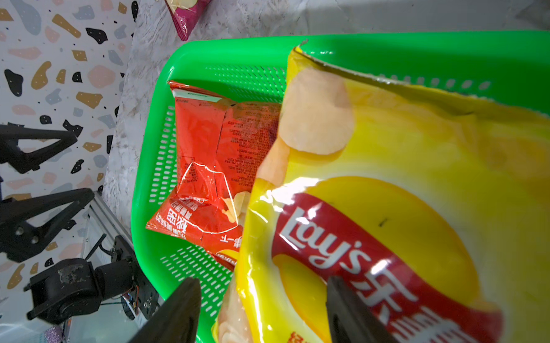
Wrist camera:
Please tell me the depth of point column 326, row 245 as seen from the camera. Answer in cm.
8.9 cm

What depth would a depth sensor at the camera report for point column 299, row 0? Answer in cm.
26.8 cm

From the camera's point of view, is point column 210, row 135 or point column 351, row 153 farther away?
Point column 210, row 135

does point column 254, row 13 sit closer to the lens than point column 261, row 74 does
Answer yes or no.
No

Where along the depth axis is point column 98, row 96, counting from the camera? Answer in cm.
54.2 cm

